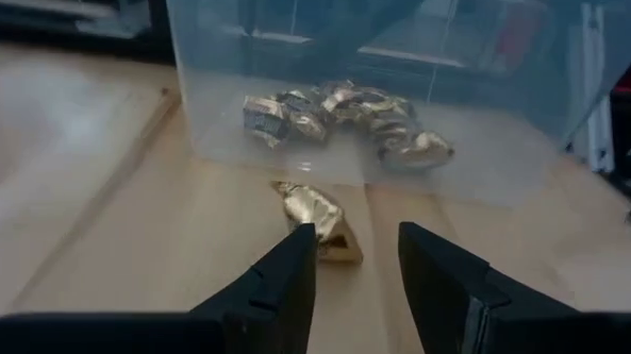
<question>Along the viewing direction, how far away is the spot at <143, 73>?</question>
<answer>0.302m</answer>
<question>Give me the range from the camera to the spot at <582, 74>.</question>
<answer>0.161m</answer>
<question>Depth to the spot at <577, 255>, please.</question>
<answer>0.182m</answer>
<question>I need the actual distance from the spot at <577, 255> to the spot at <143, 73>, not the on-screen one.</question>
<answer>0.342m</answer>
